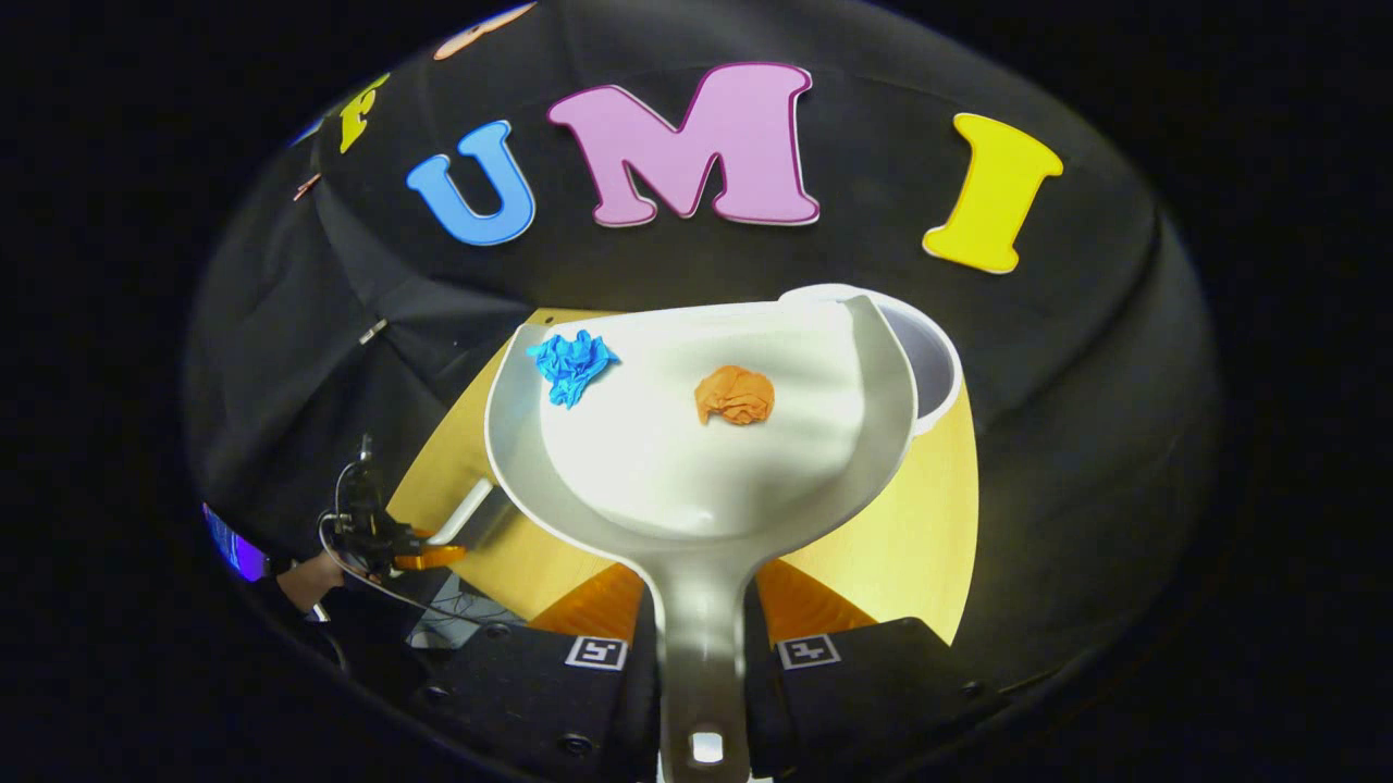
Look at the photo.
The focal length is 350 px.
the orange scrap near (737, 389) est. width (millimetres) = 41
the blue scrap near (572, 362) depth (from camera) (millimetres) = 191
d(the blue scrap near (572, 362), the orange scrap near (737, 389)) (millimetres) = 95
